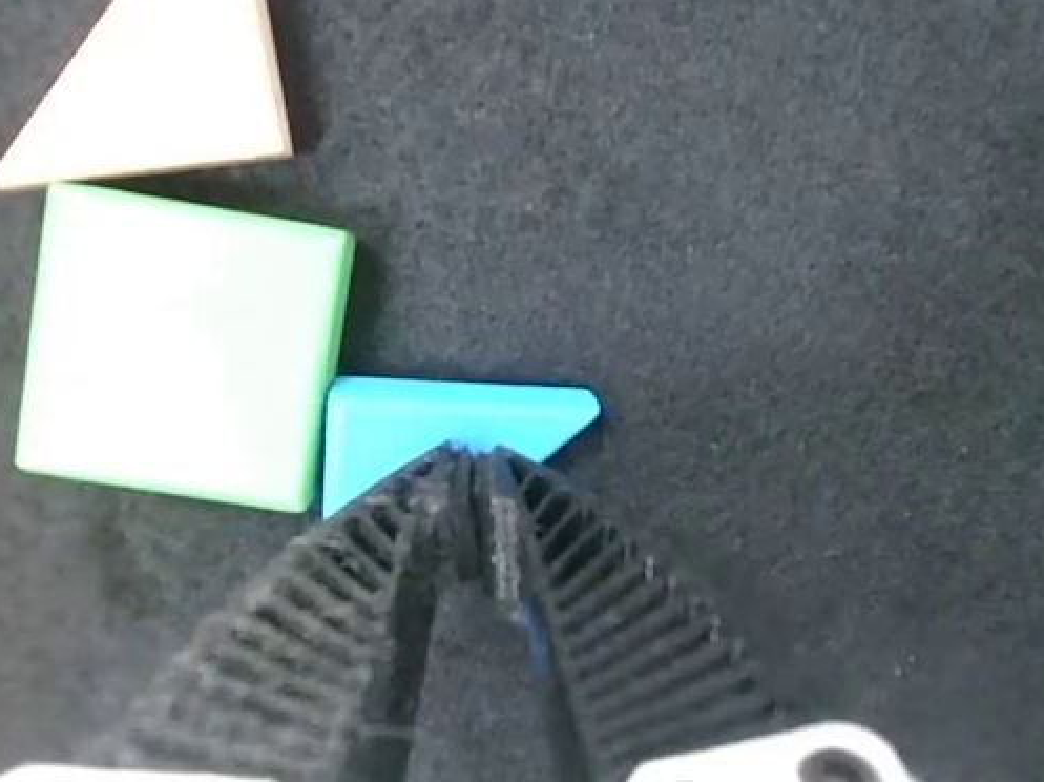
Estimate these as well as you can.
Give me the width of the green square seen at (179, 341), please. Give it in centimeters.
Approx. 3.7 cm.
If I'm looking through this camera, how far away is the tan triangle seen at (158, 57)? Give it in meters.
Approx. 0.117 m.
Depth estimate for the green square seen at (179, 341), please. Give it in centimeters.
Approx. 11.8 cm.
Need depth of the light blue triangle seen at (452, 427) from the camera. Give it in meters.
Approx. 0.124 m.
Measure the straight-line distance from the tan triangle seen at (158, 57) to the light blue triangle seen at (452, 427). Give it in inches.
Approx. 2.3 in.
